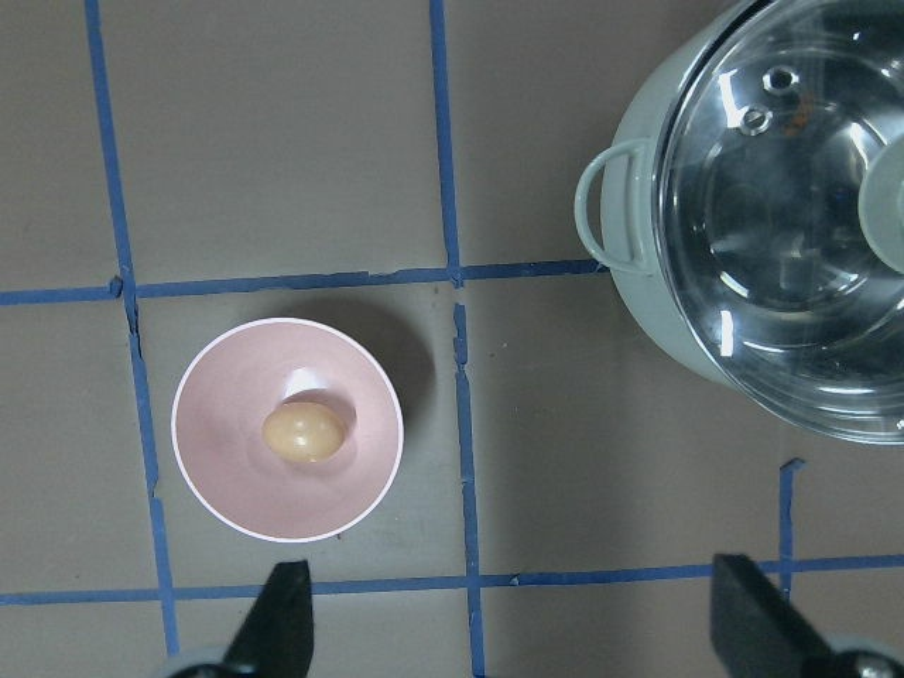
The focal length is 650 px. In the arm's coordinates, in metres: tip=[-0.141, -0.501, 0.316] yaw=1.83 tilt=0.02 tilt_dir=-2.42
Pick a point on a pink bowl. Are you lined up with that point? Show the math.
Pink bowl: pixel (271, 360)
Going straight down, the gripper lands at: (479, 376)
Gap right in the image ≈ -0.148 m
Gap up in the image ≈ 0.016 m
Image right, in the arm's axes = (cos(yaw), sin(yaw)) = (cos(1.83), sin(1.83)) = (-0.256, 0.967)
Image up, in the arm's axes = (-sin(yaw), cos(yaw)) = (-0.967, -0.256)
Move = gap right × image right + gap up × image up = -0.148 × (-0.256, 0.967) + 0.016 × (-0.967, -0.256) = (0.022, -0.147) m
New position = tip + move = (-0.141, -0.501) + (0.022, -0.147) = (-0.119, -0.648) m
Length of the move = √(0.022² + (-0.147)²) = 0.149 m
Lined up (within 0.02 m)? 0.149 ≥ 0.02, so no
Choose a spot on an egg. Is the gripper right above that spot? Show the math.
Egg: pixel (302, 431)
Going straight down, the gripper lands at: (479, 376)
Gap right in the image ≈ -0.121 m
Gap up in the image ≈ -0.028 m
Image right, in the arm's axes = (cos(yaw), sin(yaw)) = (cos(1.83), sin(1.83)) = (-0.256, 0.967)
Image up, in the arm's axes = (-sin(yaw), cos(yaw)) = (-0.967, -0.256)
Move = gap right × image right + gap up × image up = -0.121 × (-0.256, 0.967) + (-0.028) × (-0.967, -0.256) = (0.058, -0.110) m
New position = tip + move = (-0.141, -0.501) + (0.058, -0.110) = (-0.083, -0.611) m
Length of the move = √(0.058² + (-0.110)²) = 0.124 m
Lined up (within 0.02 m)? 0.124 ≥ 0.02, so no
